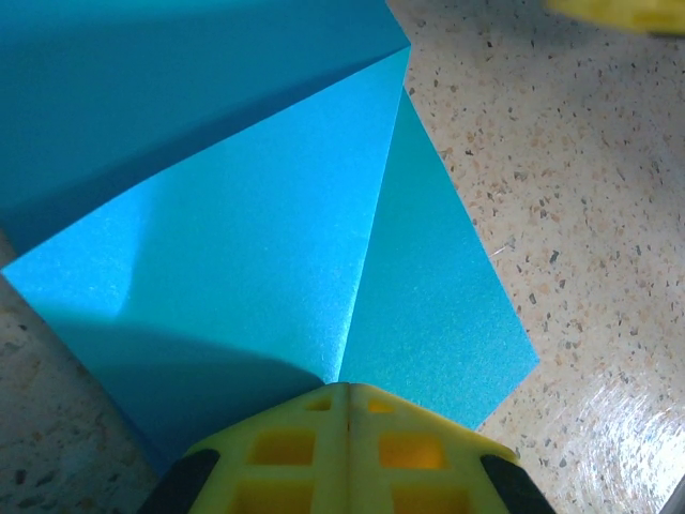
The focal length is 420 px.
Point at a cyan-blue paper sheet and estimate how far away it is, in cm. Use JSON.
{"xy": [233, 218], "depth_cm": 8.1}
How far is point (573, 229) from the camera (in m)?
0.141
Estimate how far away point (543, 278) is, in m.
0.131
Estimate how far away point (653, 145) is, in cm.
17.2
